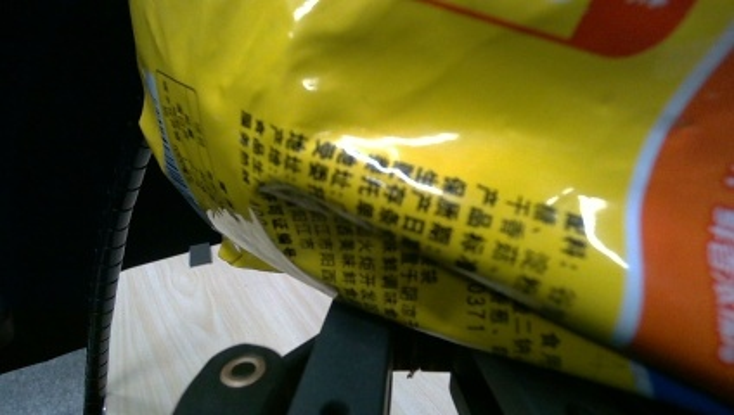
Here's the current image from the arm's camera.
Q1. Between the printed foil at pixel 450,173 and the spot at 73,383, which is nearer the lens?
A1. the printed foil at pixel 450,173

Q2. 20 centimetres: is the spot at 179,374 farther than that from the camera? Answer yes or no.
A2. yes

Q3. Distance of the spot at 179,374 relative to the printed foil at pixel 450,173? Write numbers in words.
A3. twenty-eight centimetres

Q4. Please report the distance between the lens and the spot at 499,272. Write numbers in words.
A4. five centimetres

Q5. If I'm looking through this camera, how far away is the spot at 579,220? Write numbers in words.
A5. five centimetres

